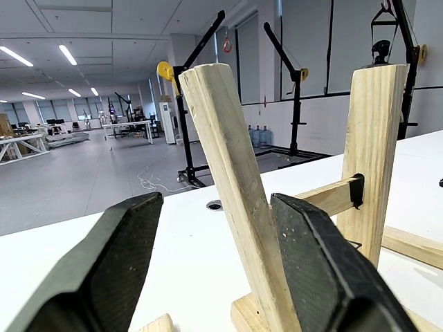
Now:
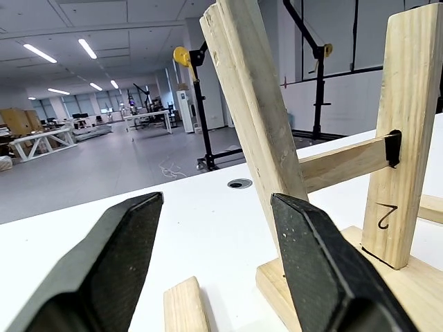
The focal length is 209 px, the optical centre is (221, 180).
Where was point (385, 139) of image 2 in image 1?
[350, 183]
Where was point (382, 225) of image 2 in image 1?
hidden
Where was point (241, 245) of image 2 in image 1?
[218, 274]
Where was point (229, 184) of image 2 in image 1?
[208, 205]
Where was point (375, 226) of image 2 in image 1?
hidden
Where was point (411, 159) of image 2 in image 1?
[373, 202]
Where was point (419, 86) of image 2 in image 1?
[379, 137]
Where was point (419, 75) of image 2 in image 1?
[379, 127]
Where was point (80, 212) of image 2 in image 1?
[47, 234]
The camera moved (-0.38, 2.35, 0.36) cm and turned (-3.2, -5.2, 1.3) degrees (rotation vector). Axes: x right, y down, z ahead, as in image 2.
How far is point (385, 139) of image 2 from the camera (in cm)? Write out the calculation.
Match in image 1: (350, 183)
Lens distortion: small
Corrected for the turn = (350, 183) rotated by (3.2, 5.2, -1.3) degrees = (378, 168)
Disparity in y = 168 - 139 = 29 px
Pixels from centre = 168 - 180 = -12 px
Depth = (focal length * move down - pixels from centre * move ahead) / disparity = (209 * 2.35 - (-12) * 0.36) / 29 = (491.15 - (-4.32)) / 29 = 495.47 / 29 = 17.1 cm
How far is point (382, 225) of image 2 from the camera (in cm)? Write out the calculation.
Match in image 1: hidden, so can't triangulate
Depth ~ 19.5 cm
